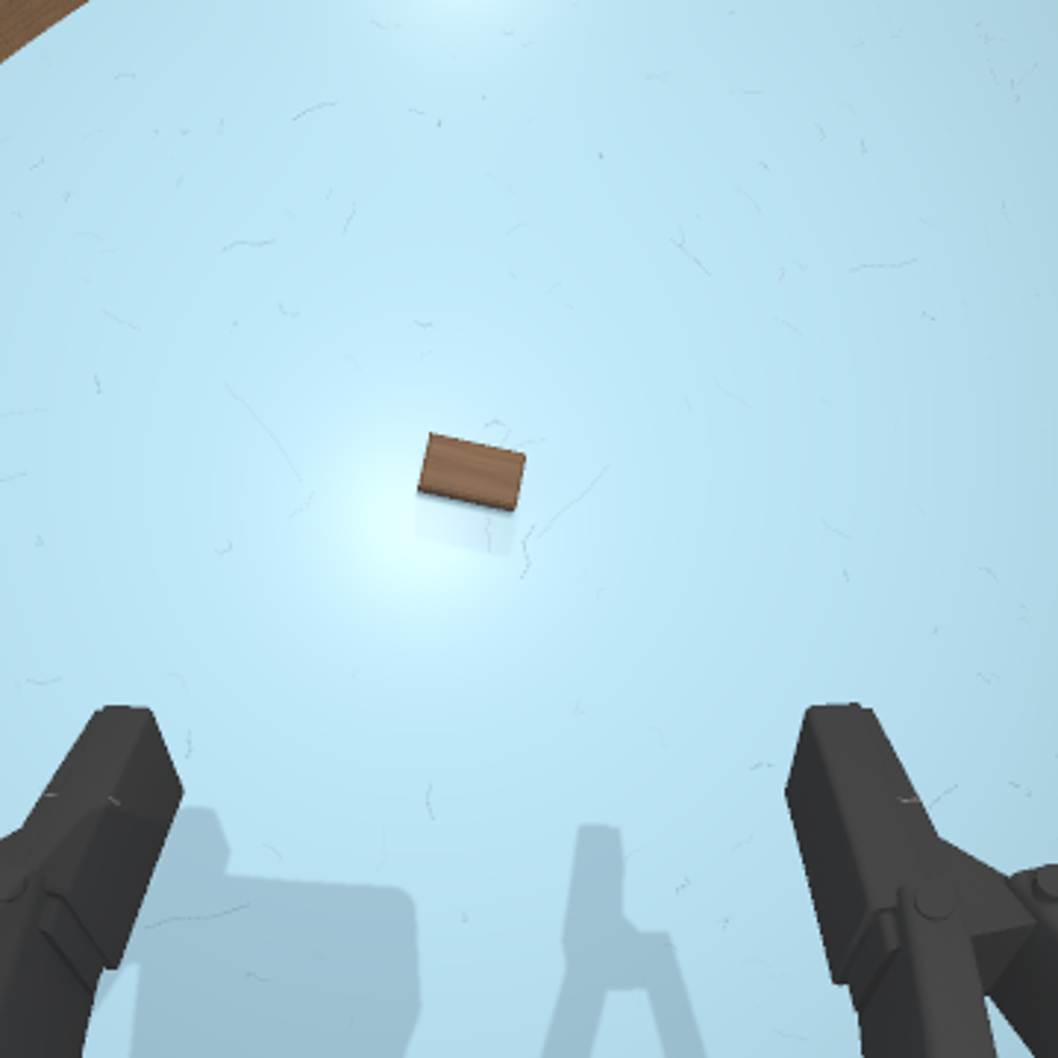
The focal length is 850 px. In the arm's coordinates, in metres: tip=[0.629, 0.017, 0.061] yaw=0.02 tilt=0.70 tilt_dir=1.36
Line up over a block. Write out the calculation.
Block: at (471, 471)
Where the gripper would land, going straight down: (424, 697)
Gap right in the picture: about 0.013 m
Gap up in the picture: about 0.066 m
Picture right, in the arm's axes = (cos(yaw), sin(yaw)) = (cos(0.02), sin(0.02)) = (1.000, 0.020)
Picture up, in the arm's axes = (-sin(yaw), cos(yaw)) = (-0.020, 1.000)
Move = gap right * picture right + gap up * picture up = 0.013 * (1.000, 0.020) + 0.066 * (-0.020, 1.000) = (0.012, 0.066) m
New position = tip + move = (0.629, 0.017) + (0.012, 0.066) = (0.641, 0.083) m
Length of the move = sqrt(0.012^2 + 0.066^2) = 0.067 m
Lined up already (within 0.02 m)? 0.067 >= 0.02, so no
